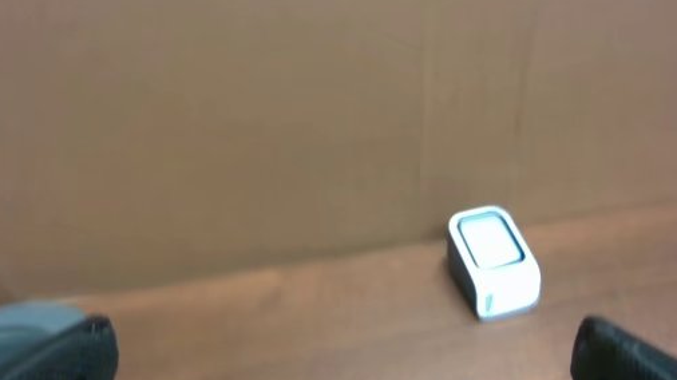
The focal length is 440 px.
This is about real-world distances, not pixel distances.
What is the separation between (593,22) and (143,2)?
54.1cm

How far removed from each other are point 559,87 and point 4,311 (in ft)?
2.111

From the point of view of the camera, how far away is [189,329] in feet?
1.957

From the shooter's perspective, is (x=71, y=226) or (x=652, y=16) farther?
(x=71, y=226)

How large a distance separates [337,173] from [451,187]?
0.583 feet

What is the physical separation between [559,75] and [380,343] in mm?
426

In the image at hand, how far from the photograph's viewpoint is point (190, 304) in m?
0.633

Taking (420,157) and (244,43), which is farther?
(420,157)

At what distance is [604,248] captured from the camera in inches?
25.82

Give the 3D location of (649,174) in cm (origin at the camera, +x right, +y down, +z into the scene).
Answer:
(50.4, -2.5, 70.0)

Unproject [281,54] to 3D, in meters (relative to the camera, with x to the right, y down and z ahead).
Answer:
(-0.068, -0.163, 0.520)

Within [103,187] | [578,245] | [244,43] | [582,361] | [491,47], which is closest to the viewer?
[582,361]

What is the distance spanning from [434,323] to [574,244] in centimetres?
27.3

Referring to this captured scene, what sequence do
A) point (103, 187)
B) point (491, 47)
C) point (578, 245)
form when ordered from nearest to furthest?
point (491, 47) → point (103, 187) → point (578, 245)

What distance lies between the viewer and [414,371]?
1.700 ft

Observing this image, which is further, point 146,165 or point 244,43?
point 146,165

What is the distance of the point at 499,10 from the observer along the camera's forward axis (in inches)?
20.54

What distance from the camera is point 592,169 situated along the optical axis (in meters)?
0.677

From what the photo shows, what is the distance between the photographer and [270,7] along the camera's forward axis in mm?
490

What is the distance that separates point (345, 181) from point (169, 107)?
0.256 meters

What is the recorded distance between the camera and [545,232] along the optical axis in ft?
2.286

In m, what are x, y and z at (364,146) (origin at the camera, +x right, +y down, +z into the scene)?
(0.036, -0.060, 0.603)

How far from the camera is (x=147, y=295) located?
2.149 feet
